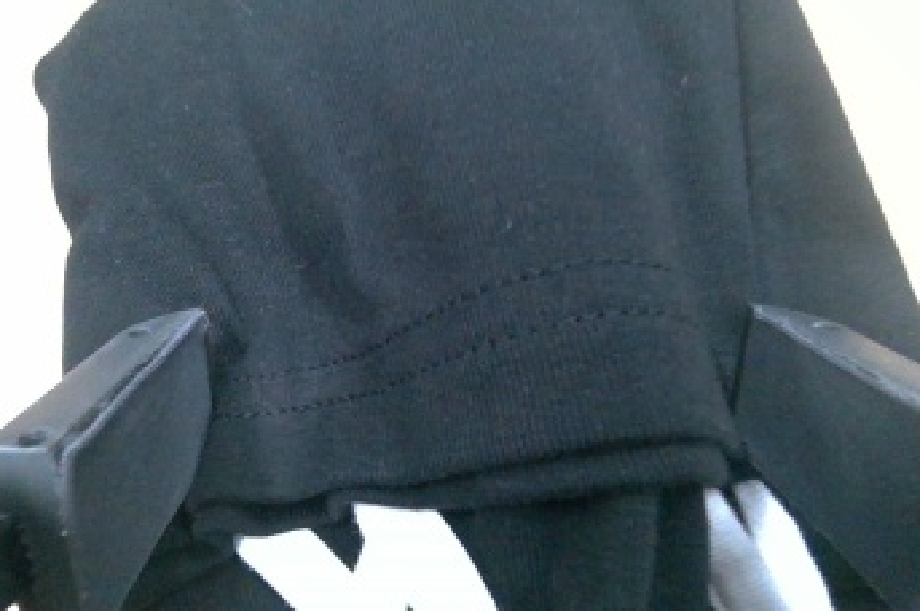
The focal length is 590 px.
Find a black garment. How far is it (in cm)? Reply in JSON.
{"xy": [476, 175], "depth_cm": 8.5}
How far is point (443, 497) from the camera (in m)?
0.08
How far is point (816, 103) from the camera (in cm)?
9.8
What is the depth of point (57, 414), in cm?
6.0
